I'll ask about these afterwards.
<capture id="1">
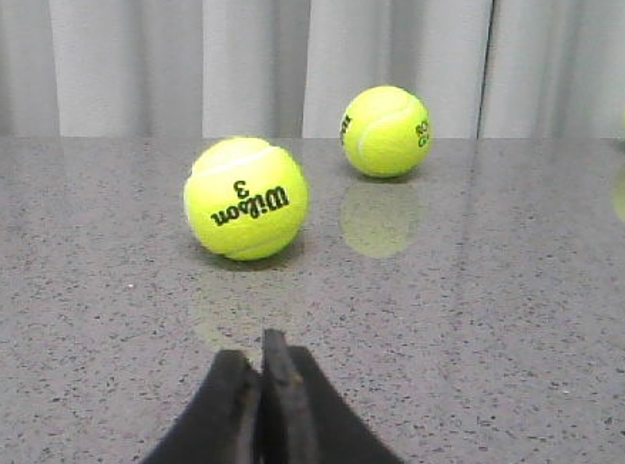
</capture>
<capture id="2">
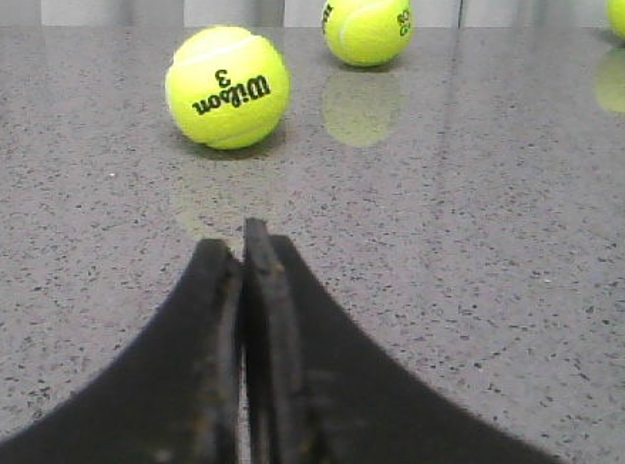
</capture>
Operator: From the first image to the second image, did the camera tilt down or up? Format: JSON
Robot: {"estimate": "down"}
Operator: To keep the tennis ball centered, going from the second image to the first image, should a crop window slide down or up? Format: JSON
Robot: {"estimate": "down"}
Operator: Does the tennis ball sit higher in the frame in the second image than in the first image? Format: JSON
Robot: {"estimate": "yes"}
